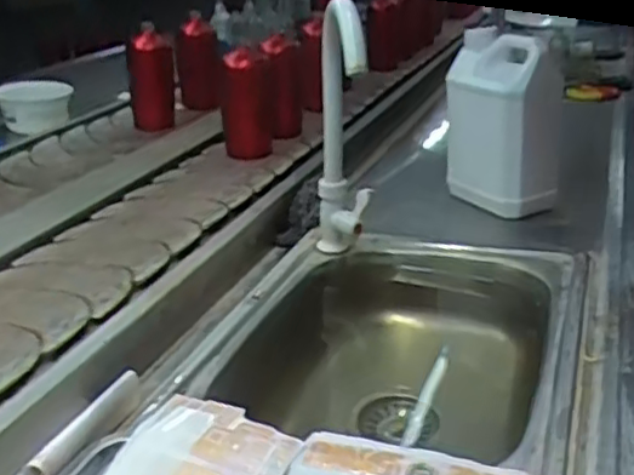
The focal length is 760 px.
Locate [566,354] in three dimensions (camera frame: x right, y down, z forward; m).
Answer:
(0.227, 0.106, 0.691)

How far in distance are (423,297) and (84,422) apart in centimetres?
50.5

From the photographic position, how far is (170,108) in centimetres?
152.9

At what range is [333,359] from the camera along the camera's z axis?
3.127 ft

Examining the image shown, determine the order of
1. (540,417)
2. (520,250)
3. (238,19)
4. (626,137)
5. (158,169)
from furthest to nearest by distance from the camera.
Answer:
(238,19)
(626,137)
(158,169)
(520,250)
(540,417)

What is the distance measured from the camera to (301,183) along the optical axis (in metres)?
1.123

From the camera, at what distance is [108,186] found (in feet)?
3.831

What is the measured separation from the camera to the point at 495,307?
0.943m

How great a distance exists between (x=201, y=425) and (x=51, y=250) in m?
0.431

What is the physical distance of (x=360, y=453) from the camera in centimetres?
55.1

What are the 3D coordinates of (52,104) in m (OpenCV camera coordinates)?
(-0.525, -0.264, 1.533)

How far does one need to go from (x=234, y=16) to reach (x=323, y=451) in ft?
7.721

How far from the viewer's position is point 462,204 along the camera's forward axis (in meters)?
1.126

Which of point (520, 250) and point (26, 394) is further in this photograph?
point (520, 250)

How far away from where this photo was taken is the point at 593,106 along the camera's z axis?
1709 millimetres

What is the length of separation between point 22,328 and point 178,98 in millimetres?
978

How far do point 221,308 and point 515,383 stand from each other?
1.145ft

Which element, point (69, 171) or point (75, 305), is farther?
point (69, 171)

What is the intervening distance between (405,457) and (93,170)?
0.857 m

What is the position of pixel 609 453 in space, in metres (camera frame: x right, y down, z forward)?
(0.219, 0.162, 0.568)

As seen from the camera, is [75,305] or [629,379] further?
[75,305]

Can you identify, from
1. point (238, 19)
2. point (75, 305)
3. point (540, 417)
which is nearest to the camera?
point (540, 417)

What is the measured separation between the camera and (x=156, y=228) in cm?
100.9
